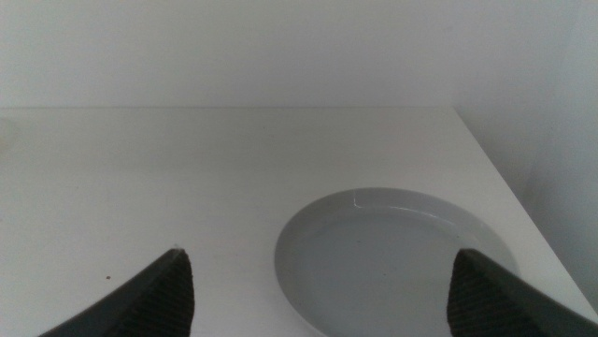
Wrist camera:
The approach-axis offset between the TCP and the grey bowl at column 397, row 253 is 212 millimeters.
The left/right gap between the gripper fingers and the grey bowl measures 78 millimeters right.
